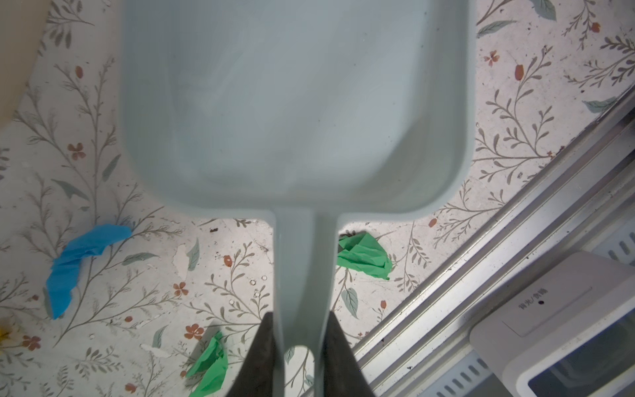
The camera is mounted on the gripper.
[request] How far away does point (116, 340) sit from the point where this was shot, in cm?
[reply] 23
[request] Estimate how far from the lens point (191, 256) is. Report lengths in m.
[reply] 0.21
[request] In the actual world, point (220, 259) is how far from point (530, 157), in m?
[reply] 0.29
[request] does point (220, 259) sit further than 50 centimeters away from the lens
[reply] Nope.
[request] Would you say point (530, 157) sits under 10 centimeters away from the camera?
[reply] Nope.
